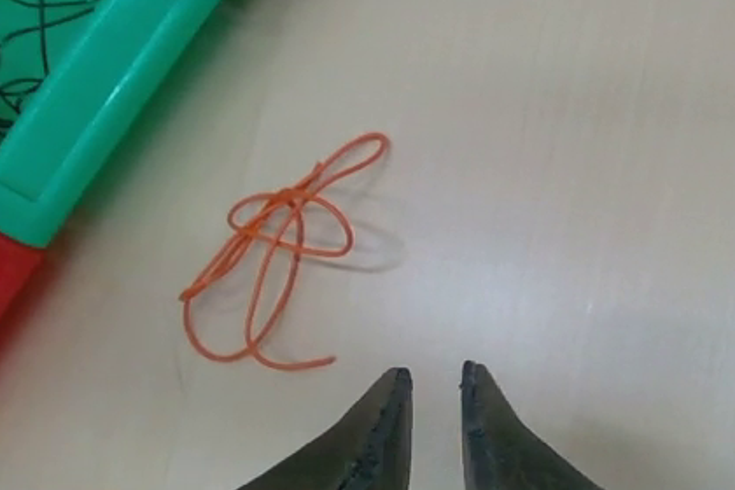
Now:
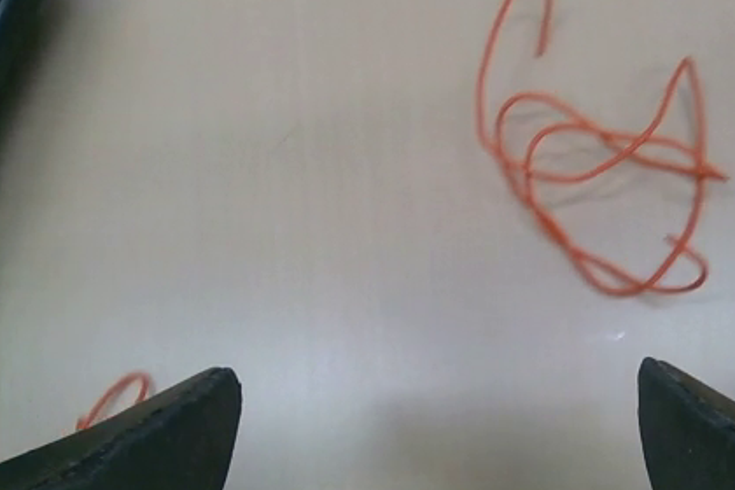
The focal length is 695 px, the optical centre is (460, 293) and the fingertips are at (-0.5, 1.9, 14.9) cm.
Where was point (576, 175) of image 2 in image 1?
out of view
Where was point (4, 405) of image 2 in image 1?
[258, 137]
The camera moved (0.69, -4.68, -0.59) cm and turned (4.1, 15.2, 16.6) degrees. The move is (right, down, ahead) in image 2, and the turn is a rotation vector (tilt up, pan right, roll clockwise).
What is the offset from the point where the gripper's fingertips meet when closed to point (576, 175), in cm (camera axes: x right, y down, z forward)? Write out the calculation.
In image 1: out of view, so can't triangulate
Depth ~ 23.1 cm
Right of the camera = (x - centre x) * depth / focal length = (576 - 460) * 23.1 / 695 = 3.9 cm
Down from the camera = (y - centre y) * depth / focal length = (175 - 293) * 23.1 / 695 = -3.9 cm
Offset = (right, down, depth) - fingertips = (3.9, -3.9, 23.1) - (-0.5, 1.9, 14.9) = (4.4, -5.8, 8.2) cm
Between the fingers? no
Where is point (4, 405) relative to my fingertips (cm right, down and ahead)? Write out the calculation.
In image 1: (258, 137)
Lens distortion: small
Corrected for the turn = (258, 137) rotated by (-4.1, -15.2, -16.6) degrees = (6, 271)
Disparity in y = 271 - 405 = -134 px
Pixels from centre = 271 - 293 = -22 px
Depth = (focal length * move down - pixels from centre * move ahead) / disparity = (695 * (-4.68) - (-22) * (-0.59)) / (-134) = (-3252.6 - 12.98) / (-134) = -3265.58 / (-134) = 24.4 cm
Right of the camera ~ -16.3 cm
Down from the camera ~ 3.9 cm
Offset = (right, down, depth) - fingertips = (-16.3, 3.9, 24.4) - (-0.5, 1.9, 14.9) = (-15.8, 2.0, 9.5) cm
Between the fingers? no
